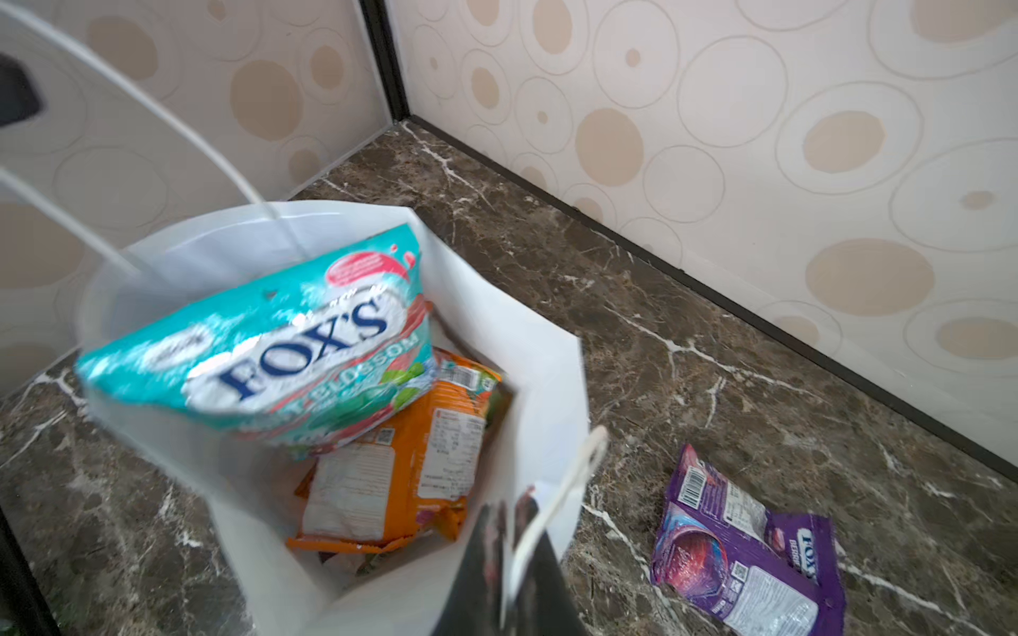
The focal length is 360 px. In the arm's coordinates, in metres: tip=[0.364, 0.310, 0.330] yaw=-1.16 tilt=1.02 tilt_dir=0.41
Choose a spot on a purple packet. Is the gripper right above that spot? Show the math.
Purple packet: pixel (742, 557)
Spot straight below the gripper: (509, 518)
Error right in the picture ≈ 0.212 m
Error up in the picture ≈ -0.008 m
Picture right, in the arm's axes = (cos(yaw), sin(yaw)) = (cos(-1.16), sin(-1.16)) = (0.399, -0.917)
Picture up, in the arm's axes = (-sin(yaw), cos(yaw)) = (0.917, 0.399)
Move = error right · picture right + error up · picture up = 0.212 · (0.399, -0.917) + (-0.008) · (0.917, 0.399) = (0.077, -0.198) m
Goal = tip + move = (0.364, 0.310) + (0.077, -0.198) = (0.441, 0.112) m
Distance to move = √(0.077² + (-0.198)²) = 0.212 m
Lined up (within 0.02 m)? 0.212 ≥ 0.02, so no
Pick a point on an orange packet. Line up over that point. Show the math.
Orange packet: pixel (407, 468)
Spot straight below the gripper: (509, 518)
Error right in the picture ≈ -0.052 m
Error up in the picture ≈ 0.028 m
Picture right, in the arm's axes = (cos(yaw), sin(yaw)) = (cos(-1.16), sin(-1.16)) = (0.399, -0.917)
Picture up, in the arm's axes = (-sin(yaw), cos(yaw)) = (0.917, 0.399)
Move = error right · picture right + error up · picture up = -0.052 · (0.399, -0.917) + 0.028 · (0.917, 0.399) = (0.005, 0.059) m
Goal = tip + move = (0.364, 0.310) + (0.005, 0.059) = (0.369, 0.369) m
Distance to move = √(0.005² + 0.059²) = 0.059 m
Already lined up (within 0.02 m)? 0.059 ≥ 0.02, so no
